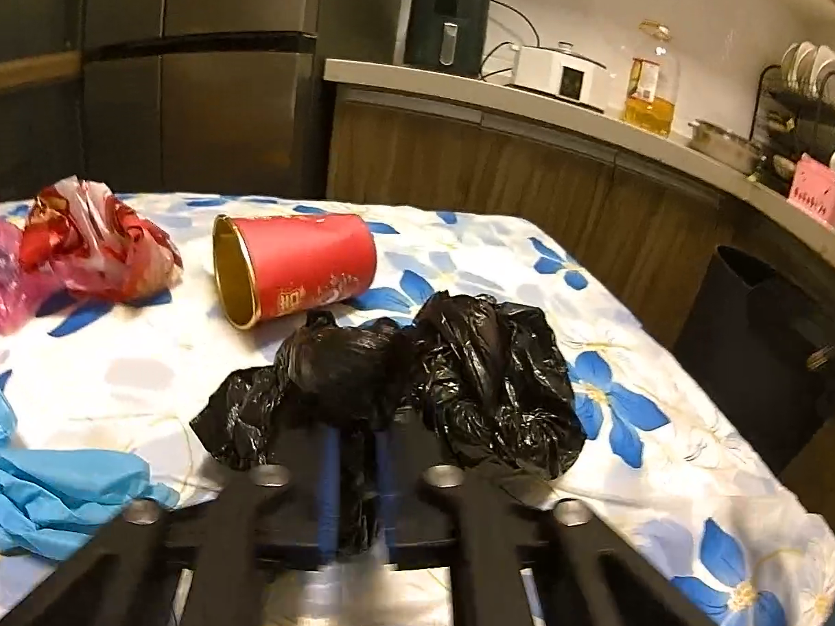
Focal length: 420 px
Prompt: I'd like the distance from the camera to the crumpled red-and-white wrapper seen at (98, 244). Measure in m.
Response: The crumpled red-and-white wrapper seen at (98, 244) has a depth from the camera of 0.205 meters.

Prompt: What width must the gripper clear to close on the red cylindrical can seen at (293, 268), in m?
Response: A gripper closing on the red cylindrical can seen at (293, 268) needs an opening of about 0.055 meters.

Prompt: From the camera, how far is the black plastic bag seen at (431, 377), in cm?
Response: The camera sees the black plastic bag seen at (431, 377) at a depth of 15.8 centimeters.

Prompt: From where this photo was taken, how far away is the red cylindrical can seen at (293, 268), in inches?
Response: The range from the camera to the red cylindrical can seen at (293, 268) is 8.2 inches.

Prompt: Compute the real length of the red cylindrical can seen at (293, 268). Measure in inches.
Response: The length of the red cylindrical can seen at (293, 268) is about 3.8 inches.

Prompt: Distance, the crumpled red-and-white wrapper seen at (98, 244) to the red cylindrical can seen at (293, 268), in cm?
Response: As the crow flies, the crumpled red-and-white wrapper seen at (98, 244) to the red cylindrical can seen at (293, 268) is 11.7 centimeters.

